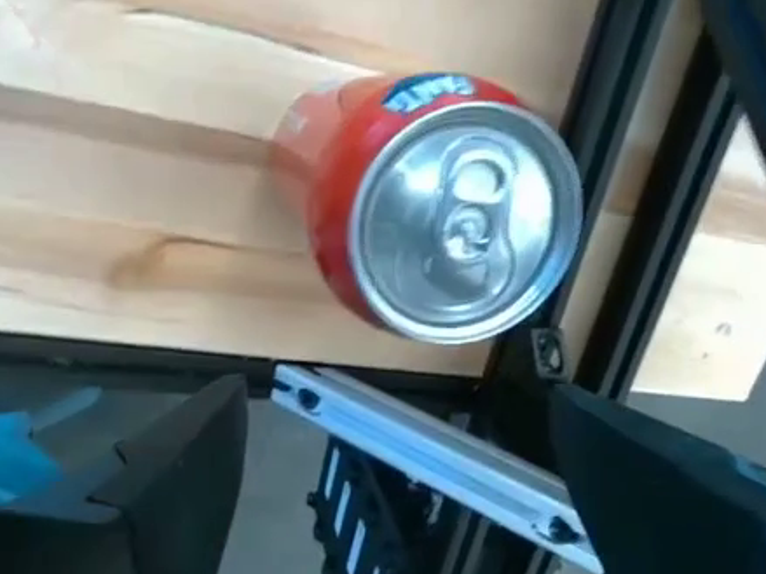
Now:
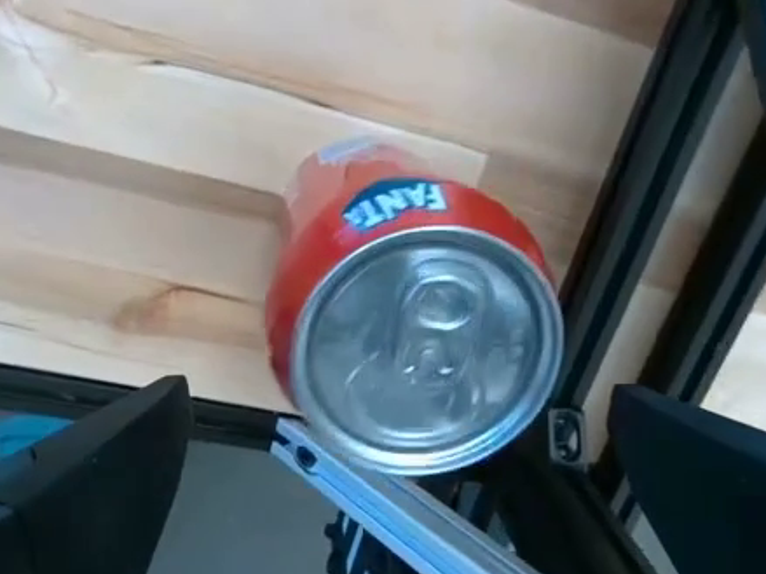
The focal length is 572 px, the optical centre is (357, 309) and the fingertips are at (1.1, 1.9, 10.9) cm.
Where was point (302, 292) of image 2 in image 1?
[355, 177]
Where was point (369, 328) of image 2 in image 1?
[414, 209]
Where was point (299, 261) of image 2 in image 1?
[339, 154]
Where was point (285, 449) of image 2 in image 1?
[286, 394]
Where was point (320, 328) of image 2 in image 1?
[365, 212]
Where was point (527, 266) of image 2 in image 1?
[548, 138]
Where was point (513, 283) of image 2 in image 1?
[536, 158]
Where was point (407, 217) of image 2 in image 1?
[443, 100]
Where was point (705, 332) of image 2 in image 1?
[658, 254]
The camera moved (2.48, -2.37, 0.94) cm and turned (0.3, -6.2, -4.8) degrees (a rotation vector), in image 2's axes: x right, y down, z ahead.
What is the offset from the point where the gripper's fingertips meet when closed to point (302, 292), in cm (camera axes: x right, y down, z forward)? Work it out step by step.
Match in image 1: (355, 177)
Lens distortion: small
Corrected for the turn = (355, 177) rotated by (-0.3, 6.2, 4.8) degrees = (428, 182)
Disparity in x = 428 − 302 = 126 px
Pixels from centre = 428 − 357 = 71 px
Depth = (focal length × move right − pixels from centre × move ahead) / disparity = (572 × 2.48 − 71 × 0.94) / 126 = (1418.56 − 66.74) / 126 = 1351.82 / 126 = 10.7 cm
Right of the camera = (x − centre x) × depth / focal length = (302 − 357) × 10.7 / 572 = -1.0 cm
Down from the camera = (y − centre y) × depth / focal length = (292 − 309) × 10.7 / 572 = -0.3 cm
Offset = (right, down, depth) − fingertips = (-1.0, -0.3, 10.7) − (1.1, 1.9, 10.9) = (-2.1, -2.2, -0.2) cm
If I closed now, would that point be between the fingertips? no
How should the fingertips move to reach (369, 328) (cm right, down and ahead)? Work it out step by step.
Match in image 1: (414, 209)
Lens distortion: small
Corrected for the turn = (414, 209) rotated by (-0.3, 6.2, 4.8) degrees = (486, 218)
Disparity in x = 486 − 369 = 117 px
Pixels from centre = 486 − 357 = 129 px
Depth = (focal length × move right − pixels from centre × move ahead) / disparity = (572 × 2.48 − 129 × 0.94) / 117 = (1418.56 − 121.26) / 117 = 1297.3 / 117 = 11.1 cm
Right of the camera = (x − centre x) × depth / focal length = (369 − 357) × 11.1 / 572 = 0.2 cm
Down from the camera = (y − centre y) × depth / focal length = (328 − 309) × 11.1 / 572 = 0.4 cm
Offset = (right, down, depth) − fingertips = (0.2, 0.4, 11.1) − (1.1, 1.9, 10.9) = (-0.9, -1.5, 0.2) cm
If I closed now, would that point be between the fingertips? maybe
